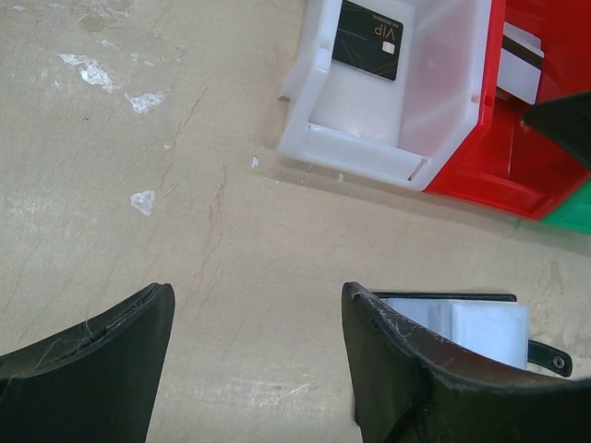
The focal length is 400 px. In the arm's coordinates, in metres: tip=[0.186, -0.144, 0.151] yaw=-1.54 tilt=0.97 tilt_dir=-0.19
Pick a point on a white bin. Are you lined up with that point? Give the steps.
White bin: at (378, 128)
Going straight down, the gripper lands at: (203, 279)
Gap right in the picture: about 0.140 m
Gap up in the picture: about 0.123 m
Picture right, in the arm's axes = (cos(yaw), sin(yaw)) = (cos(-1.54), sin(-1.54)) = (0.031, -1.000)
Picture up, in the arm's axes = (-sin(yaw), cos(yaw)) = (1.000, 0.031)
Move = gap right * picture right + gap up * picture up = 0.140 * (0.031, -1.000) + 0.123 * (1.000, 0.031) = (0.127, -0.136) m
Target = tip + move = (0.186, -0.144) + (0.127, -0.136) = (0.313, -0.280) m
Length of the move = sqrt(0.127^2 + (-0.136)^2) = 0.186 m
Lined up (within 0.02 m)? 0.186 >= 0.02, so no
